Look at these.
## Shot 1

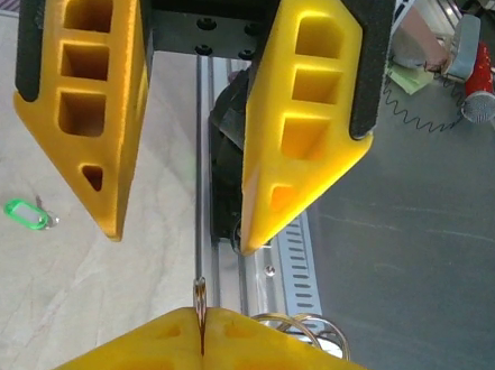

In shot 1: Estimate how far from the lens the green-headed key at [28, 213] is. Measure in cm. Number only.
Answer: 44.3
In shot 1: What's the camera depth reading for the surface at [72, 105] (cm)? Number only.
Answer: 9.8
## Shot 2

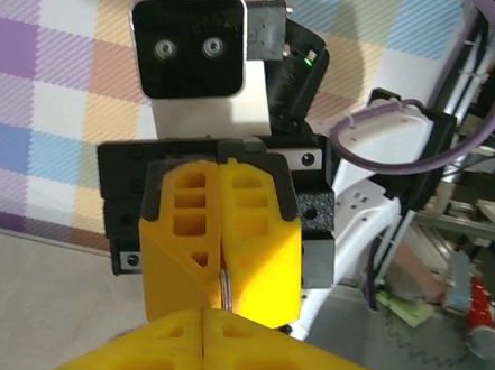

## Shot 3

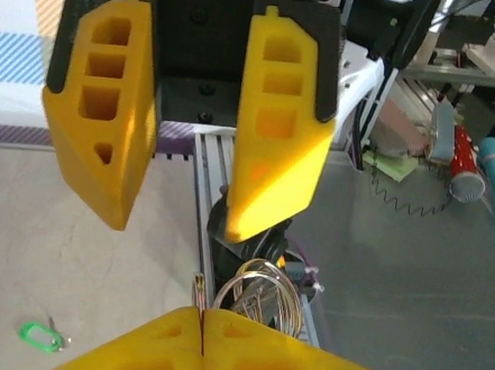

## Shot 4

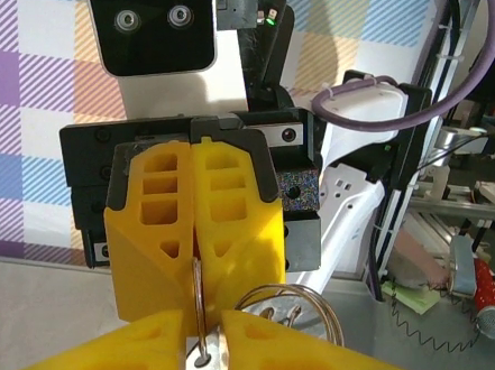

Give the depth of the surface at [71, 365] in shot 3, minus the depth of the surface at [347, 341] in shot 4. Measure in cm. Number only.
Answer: -64.1
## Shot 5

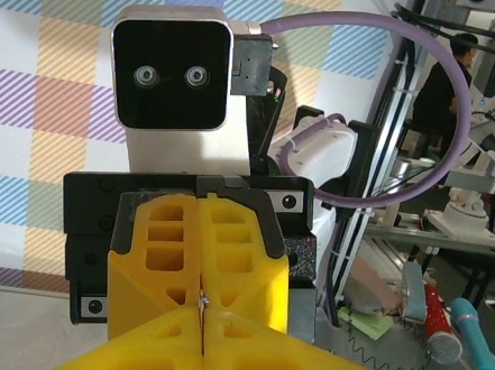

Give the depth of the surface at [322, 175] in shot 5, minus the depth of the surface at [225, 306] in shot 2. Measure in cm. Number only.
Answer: 33.3
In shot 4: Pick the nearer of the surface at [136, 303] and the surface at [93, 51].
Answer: surface at [136, 303]
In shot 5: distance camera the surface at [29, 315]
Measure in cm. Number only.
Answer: 64.3
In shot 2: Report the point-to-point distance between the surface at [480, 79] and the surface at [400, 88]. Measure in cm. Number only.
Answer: 11.0
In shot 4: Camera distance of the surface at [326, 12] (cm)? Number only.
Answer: 67.6
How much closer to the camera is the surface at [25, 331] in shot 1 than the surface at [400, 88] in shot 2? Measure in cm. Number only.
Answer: 34.3
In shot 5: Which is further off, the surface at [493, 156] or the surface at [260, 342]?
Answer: surface at [493, 156]
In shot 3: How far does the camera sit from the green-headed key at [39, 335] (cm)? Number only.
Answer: 47.1
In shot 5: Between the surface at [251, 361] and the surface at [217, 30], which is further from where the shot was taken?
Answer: surface at [217, 30]
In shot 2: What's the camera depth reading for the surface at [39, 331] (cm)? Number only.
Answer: 56.4
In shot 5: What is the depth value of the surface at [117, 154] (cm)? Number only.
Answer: 70.9
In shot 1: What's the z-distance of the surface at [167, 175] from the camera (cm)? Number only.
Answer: 52.8
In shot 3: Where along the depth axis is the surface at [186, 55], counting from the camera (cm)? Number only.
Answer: 15.8
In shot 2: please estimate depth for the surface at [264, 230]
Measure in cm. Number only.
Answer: 13.8
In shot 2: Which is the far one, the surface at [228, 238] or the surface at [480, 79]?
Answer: surface at [480, 79]
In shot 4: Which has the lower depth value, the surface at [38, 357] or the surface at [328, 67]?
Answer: surface at [38, 357]
